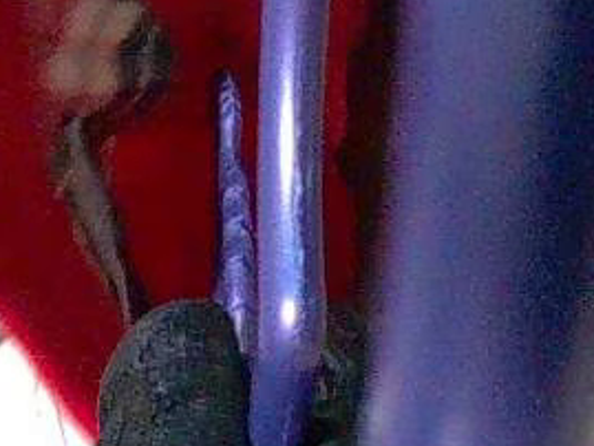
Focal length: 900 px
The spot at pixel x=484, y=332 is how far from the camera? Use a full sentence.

The distance between the lens and the spot at pixel x=484, y=332 is 2.6in.

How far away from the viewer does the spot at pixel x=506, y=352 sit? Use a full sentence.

The camera sees the spot at pixel x=506, y=352 at a depth of 2.6in.

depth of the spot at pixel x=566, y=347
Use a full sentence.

The z-distance from the camera to the spot at pixel x=566, y=347 is 2.6in.

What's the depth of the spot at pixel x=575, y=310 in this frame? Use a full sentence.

The distance from the camera to the spot at pixel x=575, y=310 is 2.6in.

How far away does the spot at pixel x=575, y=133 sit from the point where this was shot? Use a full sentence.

Seen from the camera, the spot at pixel x=575, y=133 lies at a depth of 2.4in.

